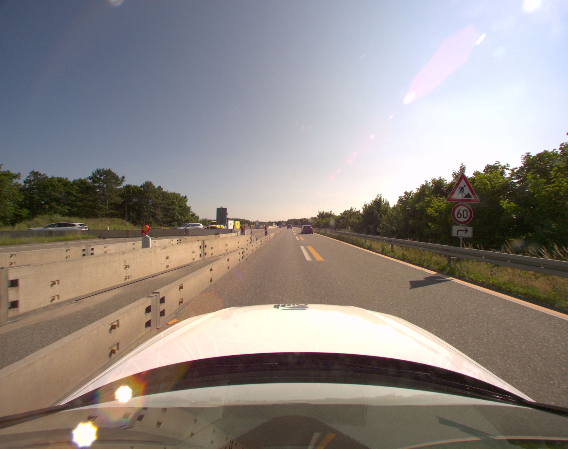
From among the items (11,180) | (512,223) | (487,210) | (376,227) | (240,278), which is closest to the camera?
(240,278)

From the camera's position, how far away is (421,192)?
749 inches

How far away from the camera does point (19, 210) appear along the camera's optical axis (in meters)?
41.8

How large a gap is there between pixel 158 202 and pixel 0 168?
74.7 feet

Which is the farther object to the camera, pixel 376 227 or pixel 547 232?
pixel 376 227

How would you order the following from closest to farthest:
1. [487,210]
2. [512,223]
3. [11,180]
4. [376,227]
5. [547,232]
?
[547,232] < [512,223] < [487,210] < [376,227] < [11,180]

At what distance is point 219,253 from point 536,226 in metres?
13.4

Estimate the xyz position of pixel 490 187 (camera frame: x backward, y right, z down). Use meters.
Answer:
(-11.32, 10.79, -1.87)

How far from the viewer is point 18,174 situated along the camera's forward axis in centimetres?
3766

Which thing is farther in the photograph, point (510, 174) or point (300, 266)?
point (510, 174)

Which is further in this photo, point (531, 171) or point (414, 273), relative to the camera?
point (531, 171)

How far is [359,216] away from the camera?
32218mm

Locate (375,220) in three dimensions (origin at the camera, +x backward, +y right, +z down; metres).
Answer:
(-24.71, 10.23, -0.33)

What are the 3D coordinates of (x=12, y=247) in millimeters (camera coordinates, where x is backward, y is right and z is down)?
(-13872, -17990, 1538)

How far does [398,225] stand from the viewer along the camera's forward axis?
19.1 m

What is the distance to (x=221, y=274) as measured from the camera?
222 inches

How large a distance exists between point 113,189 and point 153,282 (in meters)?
46.7

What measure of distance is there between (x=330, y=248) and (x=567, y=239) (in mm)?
9053

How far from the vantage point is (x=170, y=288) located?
3591mm

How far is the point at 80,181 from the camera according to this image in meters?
39.2

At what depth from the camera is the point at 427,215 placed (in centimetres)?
1559

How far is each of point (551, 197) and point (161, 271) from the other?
13.7 m

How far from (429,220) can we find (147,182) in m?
52.2
